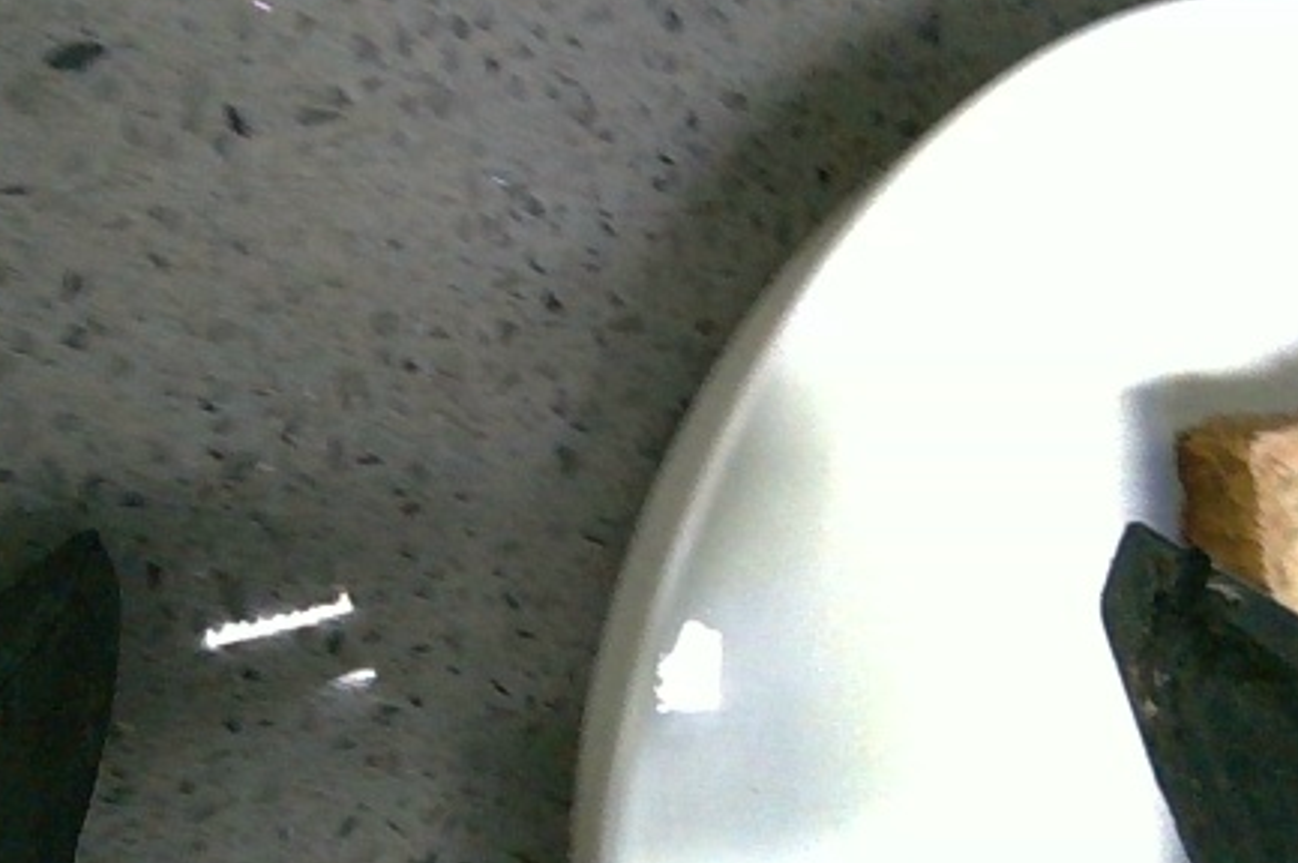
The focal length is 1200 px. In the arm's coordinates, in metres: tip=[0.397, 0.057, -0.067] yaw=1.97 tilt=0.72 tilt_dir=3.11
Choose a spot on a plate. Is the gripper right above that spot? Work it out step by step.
Plate: pixel (873, 822)
Going straight down, the gripper lands at: (512, 557)
Error right in the image ≈ 0.044 m
Error up in the image ≈ -0.029 m
Image right, in the arm's axes = (cos(yaw), sin(yaw)) = (cos(1.97), sin(1.97)) = (-0.389, 0.921)
Image up, in the arm's axes = (-sin(yaw), cos(yaw)) = (-0.921, -0.389)
Move = error right × image right + error up × image up = 0.044 × (-0.389, 0.921) + (-0.029) × (-0.921, -0.389) = (0.010, 0.052) m
Target = tip + move = (0.397, 0.057) + (0.010, 0.052) = (0.407, 0.109) m
Length of the move = √(0.010² + 0.052²) = 0.053 m
Lined up (within 0.02 m)? 0.053 ≥ 0.02, so no
